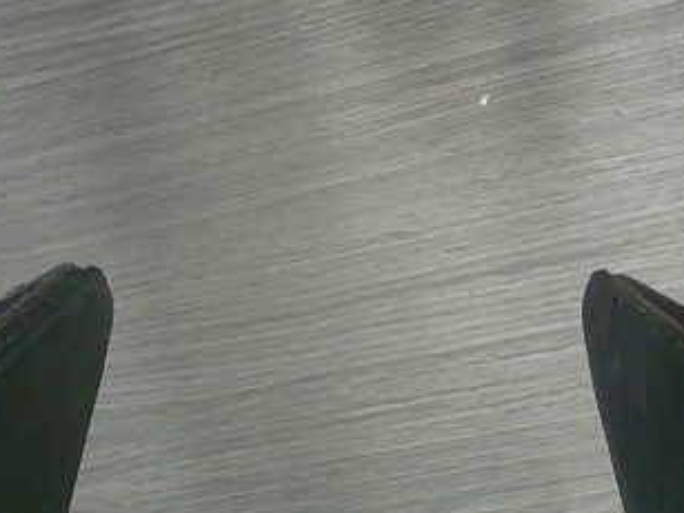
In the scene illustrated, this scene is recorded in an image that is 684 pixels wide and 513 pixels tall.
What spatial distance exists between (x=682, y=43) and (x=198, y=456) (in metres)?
0.219

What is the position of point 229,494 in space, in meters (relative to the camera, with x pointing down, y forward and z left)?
(0.087, 0.333, 0.041)

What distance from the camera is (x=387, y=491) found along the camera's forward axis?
32.1 centimetres

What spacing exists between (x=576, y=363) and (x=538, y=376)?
0.013m

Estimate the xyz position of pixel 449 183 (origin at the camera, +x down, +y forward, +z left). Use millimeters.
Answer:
(-23, 274, -34)

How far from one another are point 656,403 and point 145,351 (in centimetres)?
22.9

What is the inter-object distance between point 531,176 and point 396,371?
0.271ft

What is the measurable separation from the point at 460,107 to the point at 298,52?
5.3 cm

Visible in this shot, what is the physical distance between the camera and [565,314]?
28.4cm

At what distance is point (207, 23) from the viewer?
0.879 ft

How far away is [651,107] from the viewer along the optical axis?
0.835 ft

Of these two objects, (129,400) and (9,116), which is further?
(129,400)

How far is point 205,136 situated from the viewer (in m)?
0.282

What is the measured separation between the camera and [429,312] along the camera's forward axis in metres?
0.292

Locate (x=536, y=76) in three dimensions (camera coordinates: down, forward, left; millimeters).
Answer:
(-54, 257, -58)

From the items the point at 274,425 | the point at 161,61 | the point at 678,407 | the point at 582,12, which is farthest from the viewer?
the point at 274,425

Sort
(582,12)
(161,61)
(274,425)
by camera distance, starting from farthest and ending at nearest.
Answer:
(274,425)
(161,61)
(582,12)

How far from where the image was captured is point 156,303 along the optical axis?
308mm

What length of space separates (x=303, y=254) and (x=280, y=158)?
0.033m

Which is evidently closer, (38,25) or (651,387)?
(651,387)

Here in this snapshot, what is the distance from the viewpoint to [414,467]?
1.034 feet

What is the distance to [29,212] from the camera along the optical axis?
0.304m

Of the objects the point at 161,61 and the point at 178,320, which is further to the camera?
the point at 178,320
